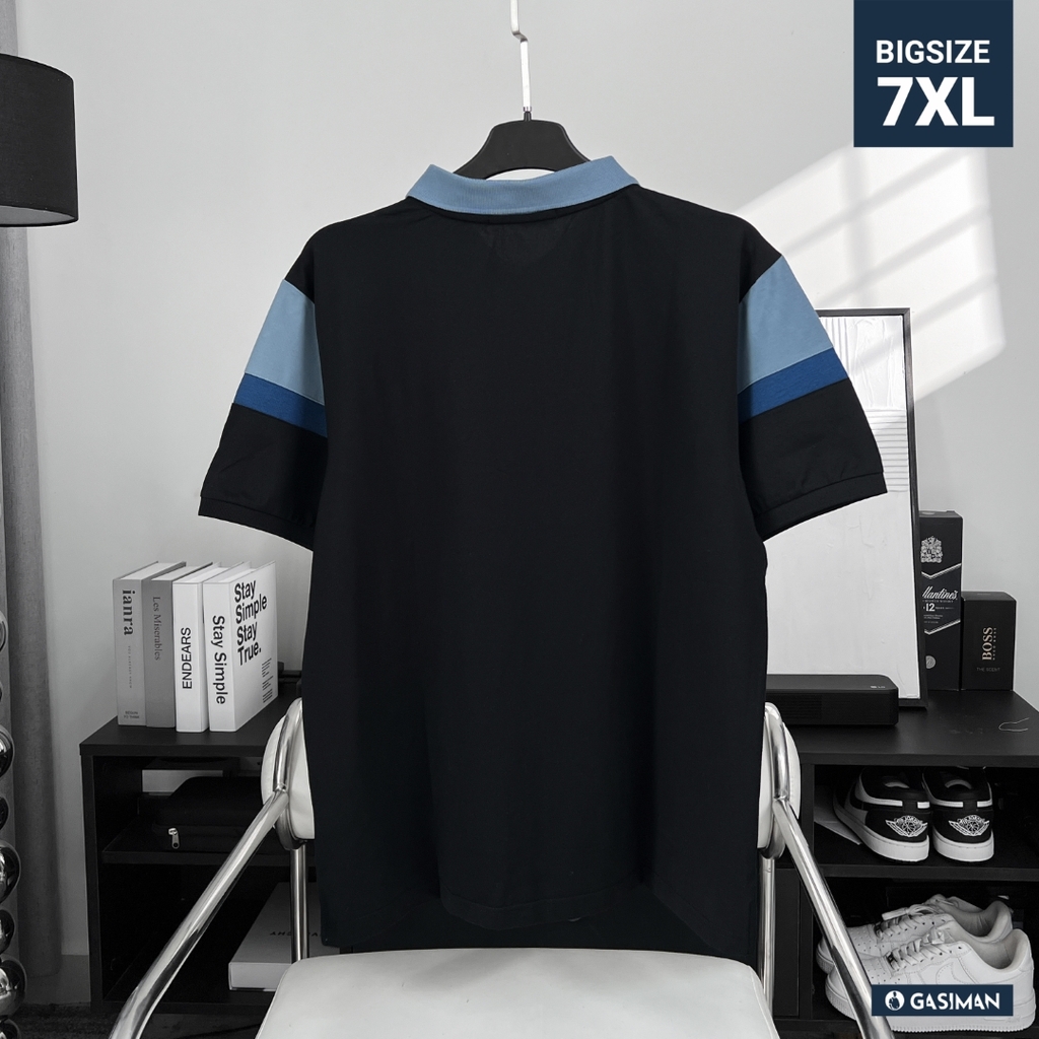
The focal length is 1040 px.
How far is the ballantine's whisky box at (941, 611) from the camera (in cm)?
172.9
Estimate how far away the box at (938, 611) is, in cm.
172.9
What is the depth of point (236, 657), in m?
1.548
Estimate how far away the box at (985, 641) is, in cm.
172.1
